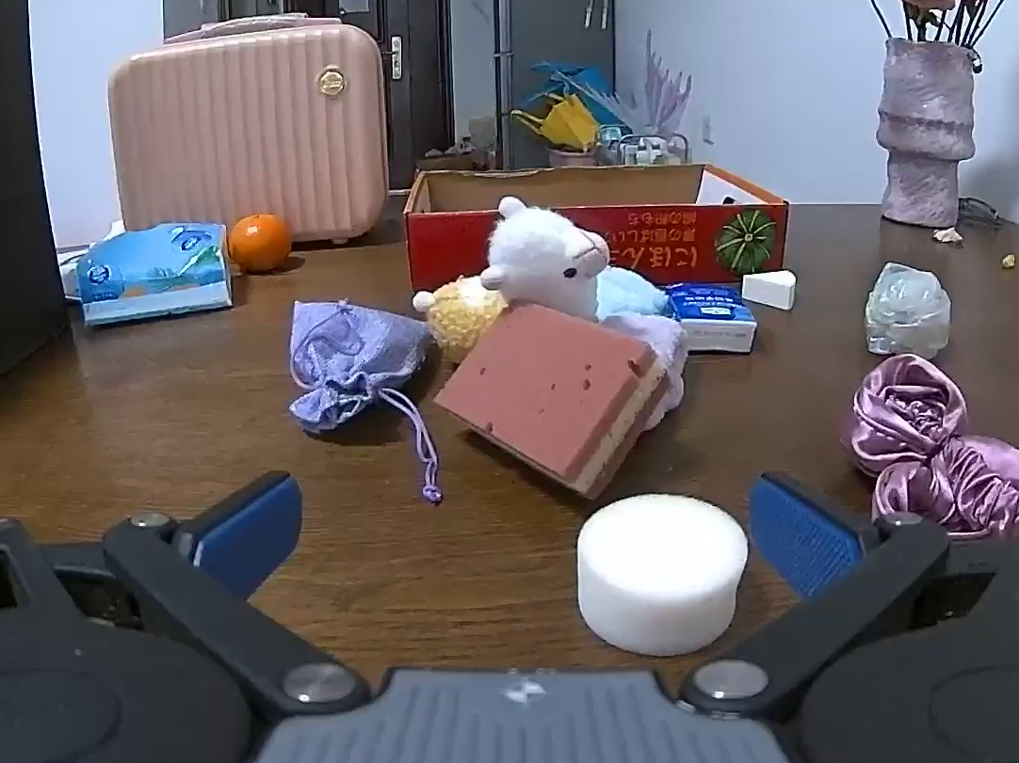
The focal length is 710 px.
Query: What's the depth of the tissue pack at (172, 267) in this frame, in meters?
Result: 0.528
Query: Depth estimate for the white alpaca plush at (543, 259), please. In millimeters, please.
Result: 353
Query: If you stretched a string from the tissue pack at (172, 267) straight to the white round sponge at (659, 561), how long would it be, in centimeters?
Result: 46.9
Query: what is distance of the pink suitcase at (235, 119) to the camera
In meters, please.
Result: 0.667
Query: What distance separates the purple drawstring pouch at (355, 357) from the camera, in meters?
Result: 0.393
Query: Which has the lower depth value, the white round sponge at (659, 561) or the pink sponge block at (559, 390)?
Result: white round sponge
